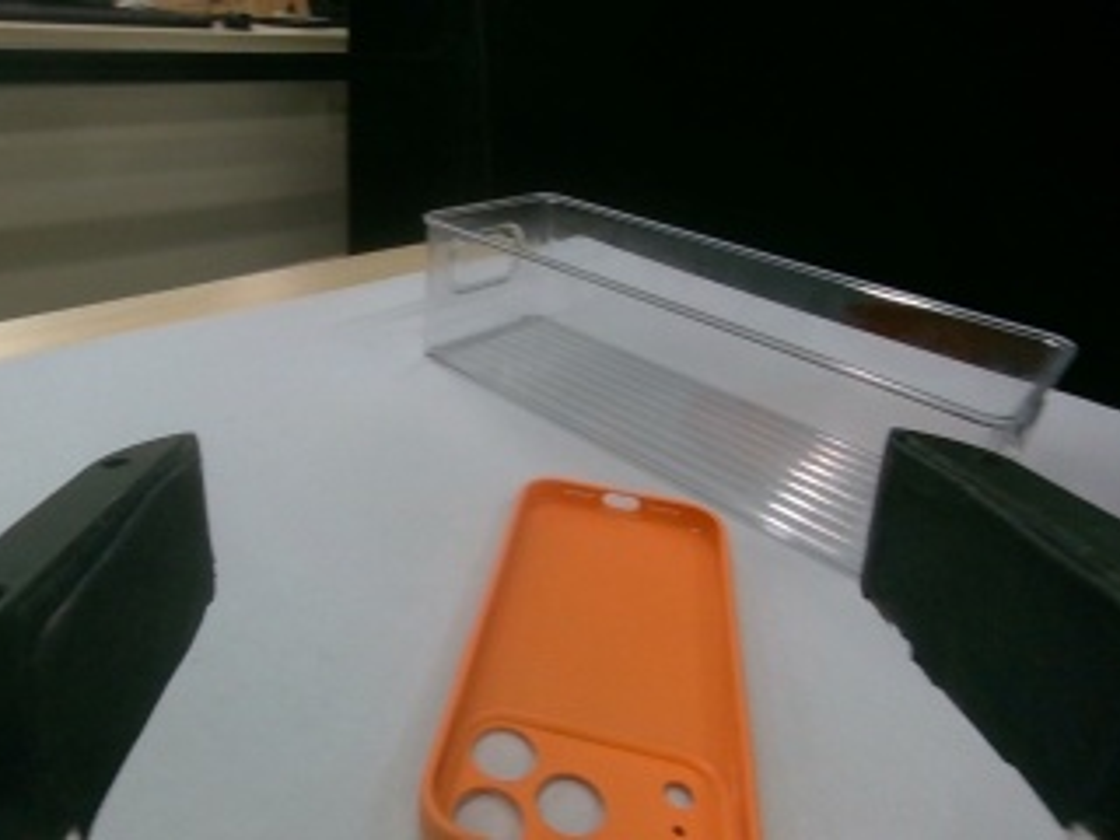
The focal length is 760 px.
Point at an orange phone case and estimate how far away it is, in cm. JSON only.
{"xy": [593, 740], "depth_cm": 19.9}
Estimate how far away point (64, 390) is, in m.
0.341
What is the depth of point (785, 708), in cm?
21.5
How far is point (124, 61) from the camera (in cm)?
128.9
